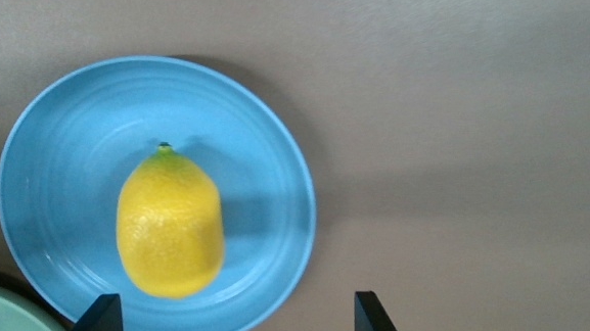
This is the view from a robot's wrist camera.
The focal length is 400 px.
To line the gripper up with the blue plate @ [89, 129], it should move 9.7 cm left and 6.5 cm up.
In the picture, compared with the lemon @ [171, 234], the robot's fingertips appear lower.
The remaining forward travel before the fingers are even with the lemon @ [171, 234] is 4.3 cm.
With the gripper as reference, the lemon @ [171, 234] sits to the left.
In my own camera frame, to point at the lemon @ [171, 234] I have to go up.
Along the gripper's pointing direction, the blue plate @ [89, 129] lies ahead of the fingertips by 8.9 cm.
